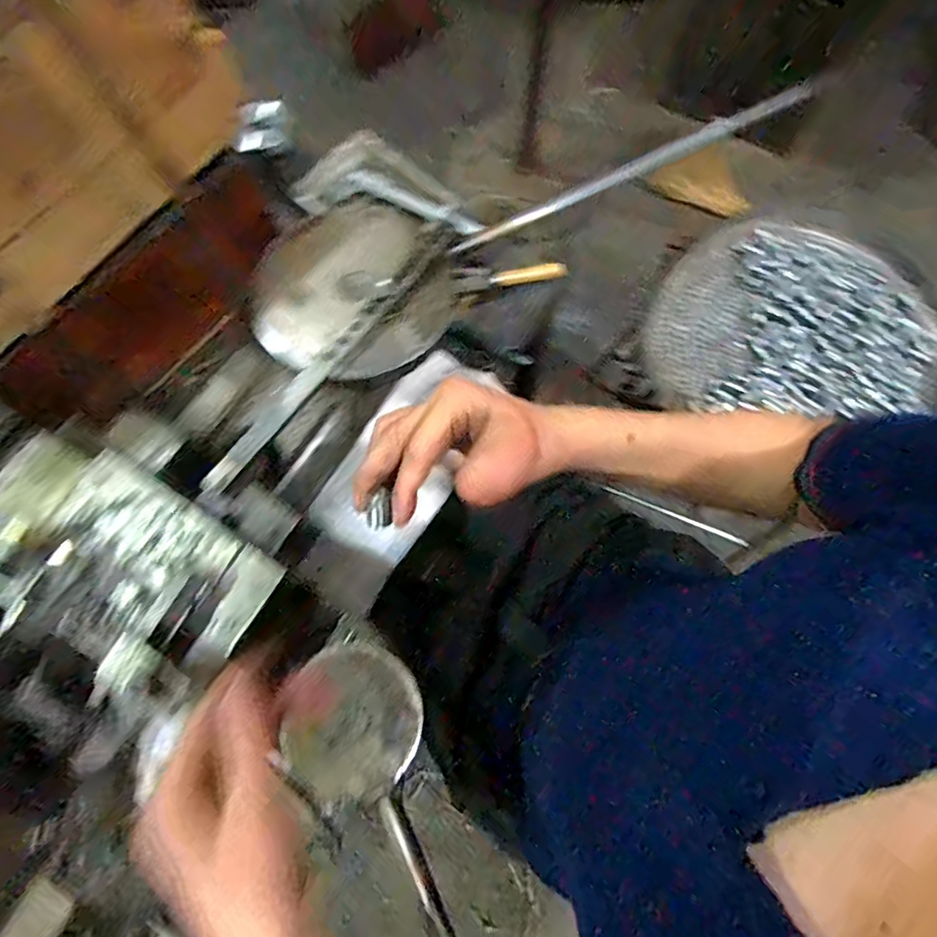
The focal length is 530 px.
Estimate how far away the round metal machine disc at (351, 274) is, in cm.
50.7
